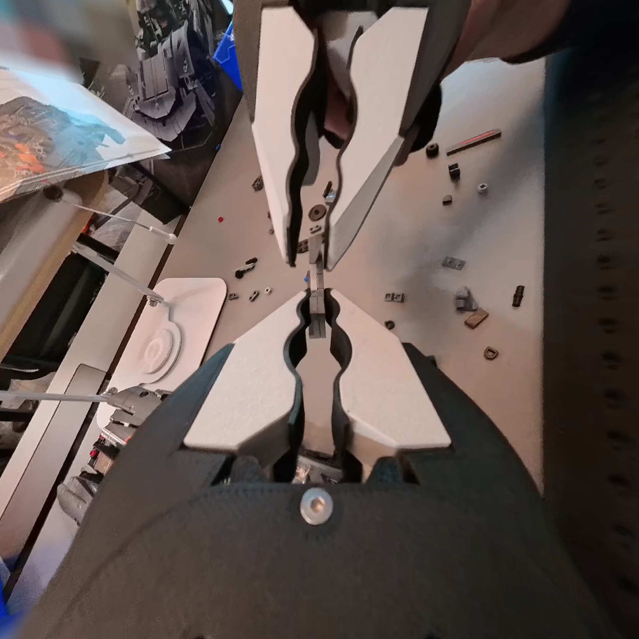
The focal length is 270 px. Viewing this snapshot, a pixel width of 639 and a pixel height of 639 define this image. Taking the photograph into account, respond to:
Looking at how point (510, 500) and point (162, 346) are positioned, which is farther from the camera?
point (162, 346)

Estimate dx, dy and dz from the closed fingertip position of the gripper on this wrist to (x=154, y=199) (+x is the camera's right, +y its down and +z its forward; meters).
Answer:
(-0.281, -0.189, 0.305)

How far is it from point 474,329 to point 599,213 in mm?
109

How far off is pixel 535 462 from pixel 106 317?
0.60m

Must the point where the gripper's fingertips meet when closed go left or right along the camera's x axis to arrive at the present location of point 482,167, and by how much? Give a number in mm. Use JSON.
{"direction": "right", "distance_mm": 156}

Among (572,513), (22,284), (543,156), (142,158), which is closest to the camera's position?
(572,513)

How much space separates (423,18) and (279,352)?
0.13m

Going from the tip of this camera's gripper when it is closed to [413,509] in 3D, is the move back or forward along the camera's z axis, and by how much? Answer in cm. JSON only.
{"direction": "back", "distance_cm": 10.3}

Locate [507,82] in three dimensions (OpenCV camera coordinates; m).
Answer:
(0.197, -0.248, 0.281)

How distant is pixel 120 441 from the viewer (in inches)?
9.24

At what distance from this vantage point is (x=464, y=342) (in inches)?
8.20

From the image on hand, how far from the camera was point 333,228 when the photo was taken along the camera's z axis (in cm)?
12.4

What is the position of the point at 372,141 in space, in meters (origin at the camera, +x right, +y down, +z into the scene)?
(0.022, -0.074, 0.111)

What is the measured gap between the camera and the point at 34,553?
0.33m

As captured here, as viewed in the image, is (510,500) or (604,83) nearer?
(510,500)

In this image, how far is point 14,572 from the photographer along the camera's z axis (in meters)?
0.34

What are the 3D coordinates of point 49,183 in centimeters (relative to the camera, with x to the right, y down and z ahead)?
(-20.5, -10.3, 20.3)

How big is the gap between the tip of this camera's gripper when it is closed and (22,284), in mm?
242

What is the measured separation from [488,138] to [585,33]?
0.262 ft

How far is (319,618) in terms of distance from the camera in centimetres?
3.8

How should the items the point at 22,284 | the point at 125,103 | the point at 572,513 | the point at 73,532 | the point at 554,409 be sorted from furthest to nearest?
the point at 125,103, the point at 73,532, the point at 22,284, the point at 554,409, the point at 572,513

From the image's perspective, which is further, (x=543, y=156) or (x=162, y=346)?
(x=162, y=346)

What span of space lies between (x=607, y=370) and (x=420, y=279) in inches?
5.23

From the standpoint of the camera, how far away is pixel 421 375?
0.08m

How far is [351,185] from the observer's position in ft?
0.38

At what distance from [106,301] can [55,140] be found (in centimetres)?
34.2

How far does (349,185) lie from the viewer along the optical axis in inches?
4.60
